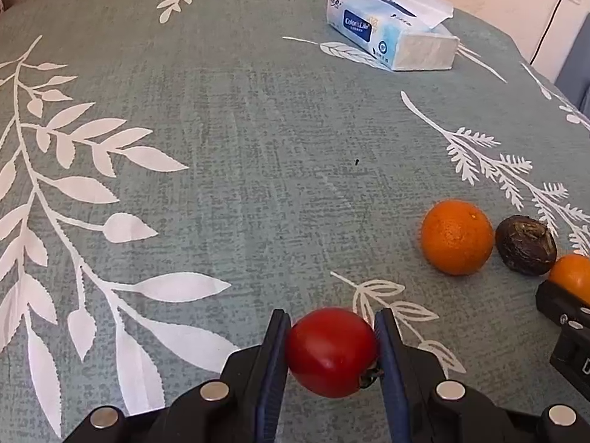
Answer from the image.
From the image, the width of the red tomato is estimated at 2.6 centimetres.
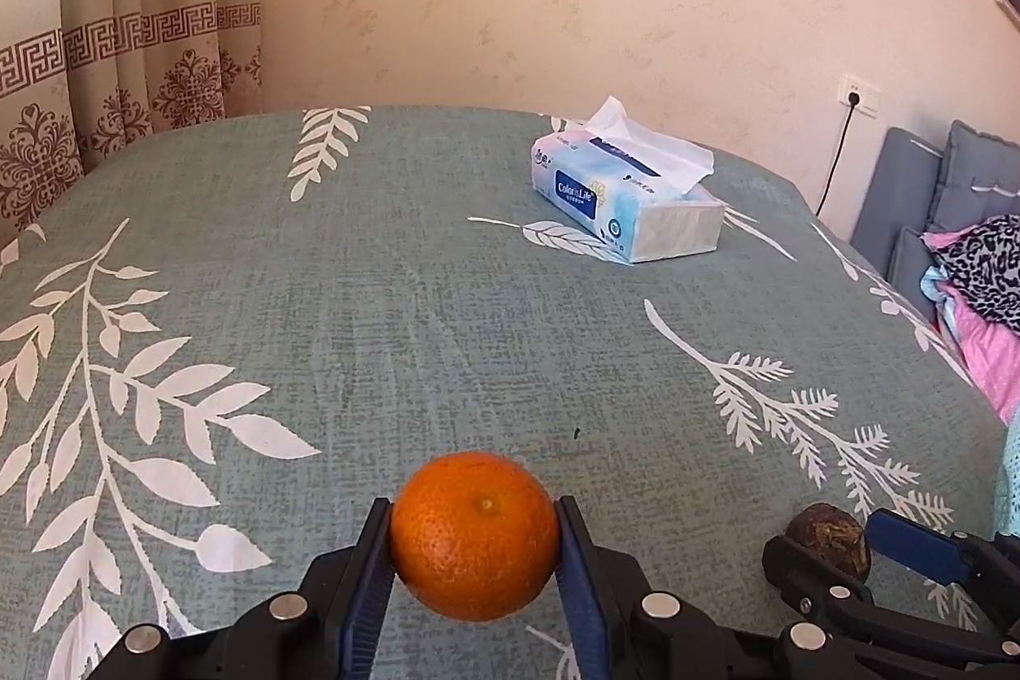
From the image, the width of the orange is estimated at 3.7 centimetres.
